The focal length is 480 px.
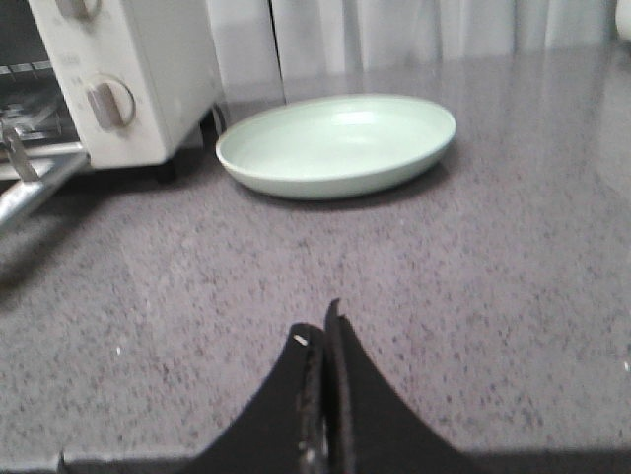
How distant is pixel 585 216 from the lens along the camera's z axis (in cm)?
29.4

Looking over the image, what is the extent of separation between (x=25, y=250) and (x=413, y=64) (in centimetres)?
56.8

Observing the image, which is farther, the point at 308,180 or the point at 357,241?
the point at 308,180

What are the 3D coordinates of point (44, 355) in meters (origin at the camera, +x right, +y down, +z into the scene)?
(-0.133, 0.065, 0.243)

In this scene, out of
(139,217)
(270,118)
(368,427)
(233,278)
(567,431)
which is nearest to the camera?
(368,427)

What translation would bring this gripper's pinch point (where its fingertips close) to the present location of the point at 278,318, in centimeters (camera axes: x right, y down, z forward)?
(-2.0, 1.5, 12.9)

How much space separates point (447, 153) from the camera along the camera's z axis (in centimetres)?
40.7

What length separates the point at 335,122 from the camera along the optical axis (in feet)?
1.587

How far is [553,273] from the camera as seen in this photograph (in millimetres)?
251

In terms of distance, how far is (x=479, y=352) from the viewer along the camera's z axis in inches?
8.27

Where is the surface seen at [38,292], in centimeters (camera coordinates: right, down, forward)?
(-16.4, 4.0, 29.4)

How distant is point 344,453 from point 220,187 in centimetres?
35.2

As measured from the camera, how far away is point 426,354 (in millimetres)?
213

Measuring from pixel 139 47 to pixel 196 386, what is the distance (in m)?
0.250

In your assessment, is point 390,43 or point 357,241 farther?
point 390,43

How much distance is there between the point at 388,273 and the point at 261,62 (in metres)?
0.542

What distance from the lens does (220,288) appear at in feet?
0.900

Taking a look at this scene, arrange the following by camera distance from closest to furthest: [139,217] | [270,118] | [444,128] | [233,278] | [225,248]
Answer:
[233,278]
[225,248]
[139,217]
[444,128]
[270,118]

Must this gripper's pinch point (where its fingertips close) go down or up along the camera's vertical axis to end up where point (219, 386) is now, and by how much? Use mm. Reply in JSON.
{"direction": "down", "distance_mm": 38}

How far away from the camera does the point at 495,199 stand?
32.6cm

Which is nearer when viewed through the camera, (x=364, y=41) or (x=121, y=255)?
(x=121, y=255)

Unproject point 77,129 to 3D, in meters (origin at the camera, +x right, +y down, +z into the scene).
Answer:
(-0.182, -0.074, 0.379)

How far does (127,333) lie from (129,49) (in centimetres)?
20.5

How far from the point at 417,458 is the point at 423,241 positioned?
0.235m

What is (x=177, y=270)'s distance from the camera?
29.8cm

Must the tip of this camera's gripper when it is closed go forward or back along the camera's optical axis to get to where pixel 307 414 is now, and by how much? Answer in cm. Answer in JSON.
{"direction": "back", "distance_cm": 4.1}

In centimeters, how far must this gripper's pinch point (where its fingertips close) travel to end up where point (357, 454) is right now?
5.2
